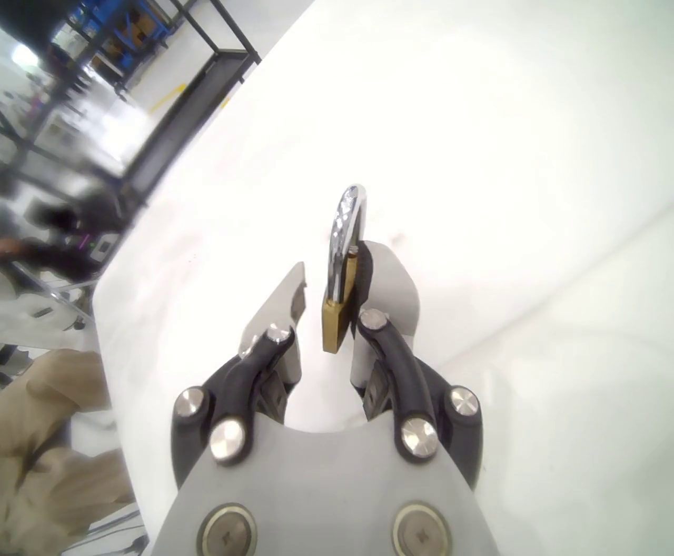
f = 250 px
What distance is there between the silver shackle seen at column 345, row 226 and point column 561, row 104?
[A] 10.8cm
[B] 4.2cm
[C] 6.8cm
[D] 17.3cm

D

What's the spatial distance between the brass padlock seen at column 336, row 323 and point column 497, row 355?
[A] 2.0cm
[B] 9.1cm
[C] 4.3cm

B

Tell me the distance between point column 488, row 470 and point column 290, row 42.
[A] 101.2cm
[B] 48.5cm
[C] 23.2cm
[D] 11.1cm

B

Which lies at the greater depth: point column 290, row 42 or the brass padlock seen at column 336, row 323?
[A] point column 290, row 42
[B] the brass padlock seen at column 336, row 323

A

Need depth of the silver shackle seen at column 345, row 226 from the camera.
[A] 4.8cm
[B] 9.7cm

B

Taking 43cm as the threshold, is point column 399, row 26 beyond it from the camera?
[A] Yes
[B] No

B

